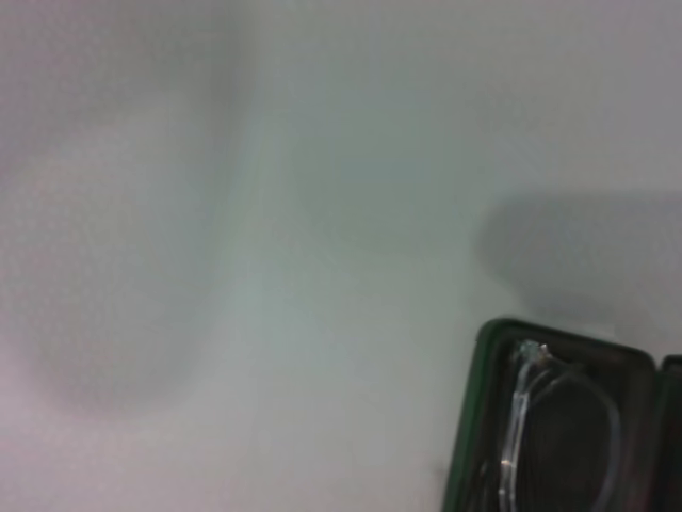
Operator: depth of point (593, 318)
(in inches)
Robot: It's 9.9 in away.
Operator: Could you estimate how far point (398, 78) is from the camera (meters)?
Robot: The depth is 0.250 m.
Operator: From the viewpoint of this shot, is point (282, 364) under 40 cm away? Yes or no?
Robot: Yes.
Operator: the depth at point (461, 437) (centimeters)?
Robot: 23.7 cm from the camera.
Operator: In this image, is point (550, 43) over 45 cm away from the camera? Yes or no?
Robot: No.
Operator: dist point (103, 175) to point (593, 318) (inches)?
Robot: That's roughly 7.5 in.
